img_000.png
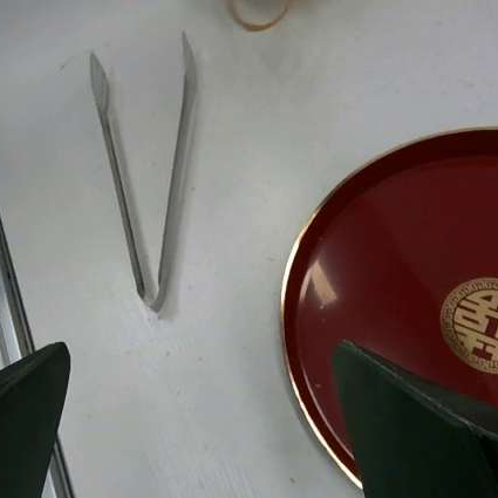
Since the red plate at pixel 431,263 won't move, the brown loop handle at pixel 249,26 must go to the right in the image to meet it.
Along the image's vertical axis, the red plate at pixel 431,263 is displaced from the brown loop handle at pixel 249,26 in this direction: down.
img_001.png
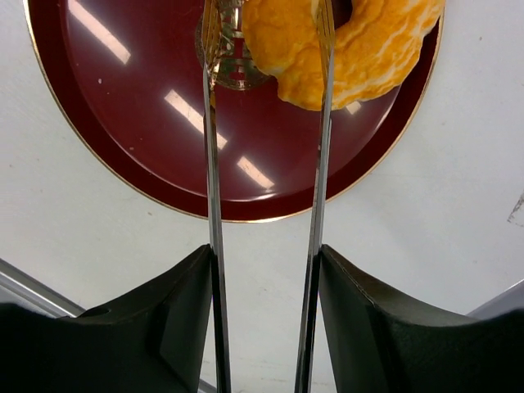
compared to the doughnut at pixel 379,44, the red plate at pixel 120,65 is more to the left in this shot.
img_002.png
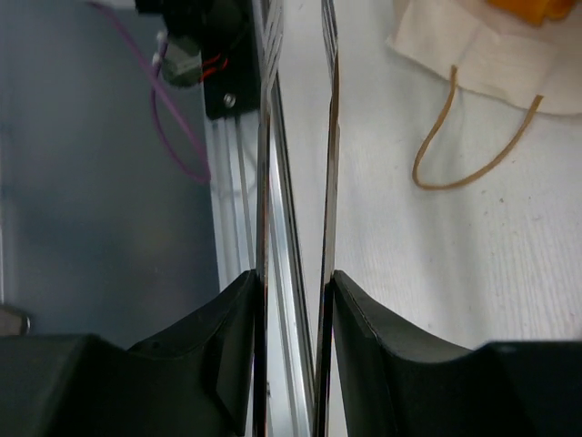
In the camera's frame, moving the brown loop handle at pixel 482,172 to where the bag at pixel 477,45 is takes 0.4 cm left, 10.8 cm up and 0.1 cm back.
